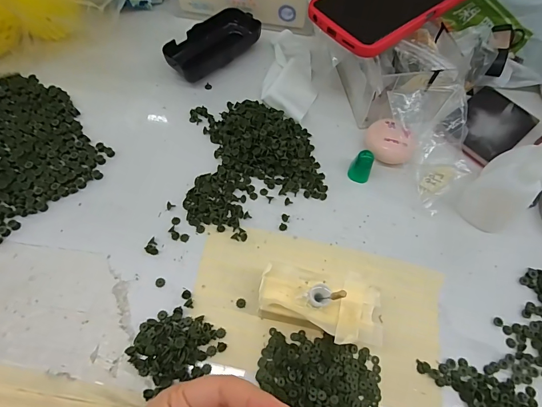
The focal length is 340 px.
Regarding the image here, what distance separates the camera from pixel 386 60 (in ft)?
1.08

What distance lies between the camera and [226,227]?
295mm

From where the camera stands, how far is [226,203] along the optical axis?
0.30 metres

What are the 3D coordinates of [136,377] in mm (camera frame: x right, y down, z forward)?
(-94, 122, 243)

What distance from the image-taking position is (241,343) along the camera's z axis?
255mm

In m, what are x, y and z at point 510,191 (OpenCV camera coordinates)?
(0.187, -0.010, 0.260)

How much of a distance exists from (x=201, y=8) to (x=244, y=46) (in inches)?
3.16

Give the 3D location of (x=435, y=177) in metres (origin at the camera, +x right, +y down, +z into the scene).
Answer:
(0.158, -0.025, 0.321)

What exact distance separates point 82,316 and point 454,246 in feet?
1.01

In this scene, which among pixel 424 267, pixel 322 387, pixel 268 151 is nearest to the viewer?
pixel 322 387

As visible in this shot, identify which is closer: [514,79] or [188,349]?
[188,349]

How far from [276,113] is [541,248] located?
0.902 feet

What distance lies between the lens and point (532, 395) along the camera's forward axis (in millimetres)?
243

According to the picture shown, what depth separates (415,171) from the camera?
0.31 metres

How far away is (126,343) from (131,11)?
1.221ft

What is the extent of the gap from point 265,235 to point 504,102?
30.7cm

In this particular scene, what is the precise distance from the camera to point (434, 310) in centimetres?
27.0

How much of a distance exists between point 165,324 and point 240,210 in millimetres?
108

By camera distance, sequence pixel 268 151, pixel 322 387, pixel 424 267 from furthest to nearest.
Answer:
pixel 268 151, pixel 424 267, pixel 322 387

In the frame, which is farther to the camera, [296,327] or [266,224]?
[266,224]

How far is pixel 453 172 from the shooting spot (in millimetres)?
325

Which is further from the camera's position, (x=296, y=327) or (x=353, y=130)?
(x=353, y=130)

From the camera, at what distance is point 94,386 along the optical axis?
0.791ft
